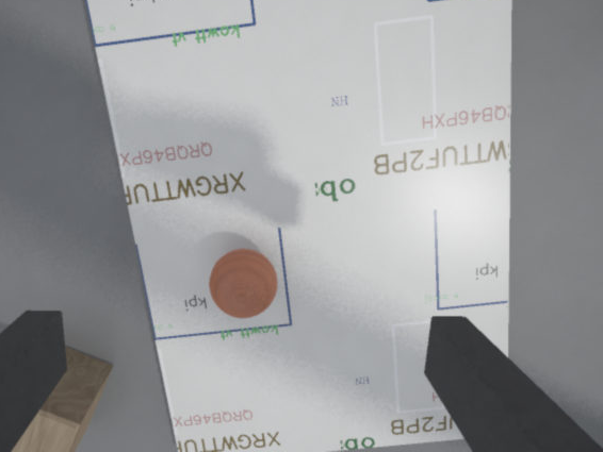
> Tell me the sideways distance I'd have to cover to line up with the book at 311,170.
1.1 inches to the right.
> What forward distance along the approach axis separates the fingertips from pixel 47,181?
Around 3.7 inches.
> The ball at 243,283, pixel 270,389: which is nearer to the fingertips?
The ball at 243,283.
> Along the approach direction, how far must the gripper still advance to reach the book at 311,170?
Around 3.1 inches.
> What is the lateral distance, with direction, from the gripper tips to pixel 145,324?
2.1 inches to the left.
